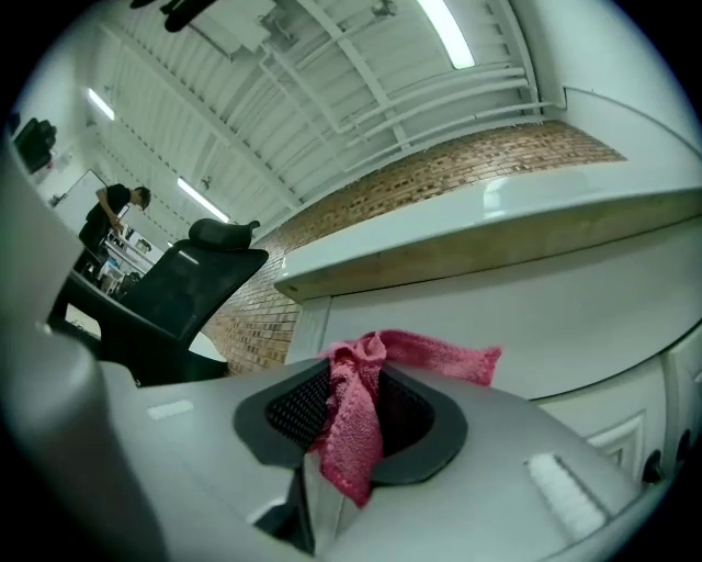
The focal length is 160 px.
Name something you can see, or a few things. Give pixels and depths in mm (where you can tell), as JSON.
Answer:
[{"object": "pink cloth", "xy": [357, 413], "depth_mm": 78}, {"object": "cabinet", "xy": [528, 319]}]

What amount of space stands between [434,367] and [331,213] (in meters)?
1.632

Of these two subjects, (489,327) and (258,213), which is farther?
(258,213)

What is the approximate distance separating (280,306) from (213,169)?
2.824 metres

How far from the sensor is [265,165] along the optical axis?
1.947 metres

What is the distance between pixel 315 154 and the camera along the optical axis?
175.1 centimetres

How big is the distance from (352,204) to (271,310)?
3.677 feet

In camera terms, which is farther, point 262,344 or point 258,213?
point 258,213

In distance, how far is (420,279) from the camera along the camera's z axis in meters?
0.128

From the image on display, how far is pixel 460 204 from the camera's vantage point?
0.095m

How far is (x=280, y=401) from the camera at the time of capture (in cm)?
5.4

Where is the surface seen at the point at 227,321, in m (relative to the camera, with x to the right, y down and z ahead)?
(-1.513, 0.529, 1.698)

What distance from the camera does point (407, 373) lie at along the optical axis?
3.10 inches

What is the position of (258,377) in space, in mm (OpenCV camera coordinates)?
(-44, 47, 65)

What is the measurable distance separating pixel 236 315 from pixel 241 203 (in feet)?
6.978

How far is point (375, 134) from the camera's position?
1.452m

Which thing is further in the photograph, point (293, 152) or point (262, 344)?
point (293, 152)

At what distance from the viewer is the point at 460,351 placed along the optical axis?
8.8 centimetres
